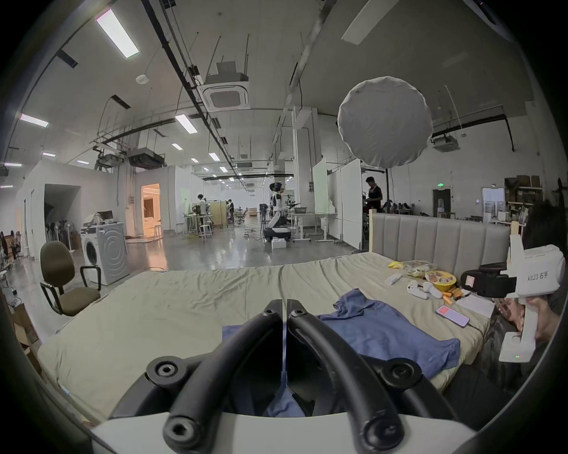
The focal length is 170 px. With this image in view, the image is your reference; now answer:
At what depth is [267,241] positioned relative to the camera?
4.354 meters

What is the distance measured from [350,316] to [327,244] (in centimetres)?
340.0

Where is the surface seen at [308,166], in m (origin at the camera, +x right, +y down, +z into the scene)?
(0.962, -2.374, 6.255)

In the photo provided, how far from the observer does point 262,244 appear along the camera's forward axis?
430.3 cm

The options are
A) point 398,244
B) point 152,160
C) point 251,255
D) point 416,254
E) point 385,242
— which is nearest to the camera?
point 416,254

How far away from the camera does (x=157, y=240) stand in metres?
4.907

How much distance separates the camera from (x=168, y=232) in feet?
19.955

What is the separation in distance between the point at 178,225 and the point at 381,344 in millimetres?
7459

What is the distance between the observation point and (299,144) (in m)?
6.130

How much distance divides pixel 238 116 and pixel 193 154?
9.079 feet

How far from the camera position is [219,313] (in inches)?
24.06

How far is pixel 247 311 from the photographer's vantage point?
637 millimetres

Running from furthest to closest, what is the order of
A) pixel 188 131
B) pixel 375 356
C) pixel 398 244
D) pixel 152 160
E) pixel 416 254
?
pixel 152 160
pixel 188 131
pixel 398 244
pixel 416 254
pixel 375 356

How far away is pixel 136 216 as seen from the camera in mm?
5517

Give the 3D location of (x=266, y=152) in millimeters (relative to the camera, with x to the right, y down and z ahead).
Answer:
(-901, -3743, 7811)

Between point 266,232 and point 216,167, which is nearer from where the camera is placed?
point 266,232

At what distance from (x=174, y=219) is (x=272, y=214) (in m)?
4.510

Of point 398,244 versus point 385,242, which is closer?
point 398,244

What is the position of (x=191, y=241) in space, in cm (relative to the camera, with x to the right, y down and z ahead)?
(-293.3, 45.1, 484.1)

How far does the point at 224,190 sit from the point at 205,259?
487.9 centimetres

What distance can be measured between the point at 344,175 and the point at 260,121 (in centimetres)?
532.8

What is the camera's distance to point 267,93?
15.864 feet
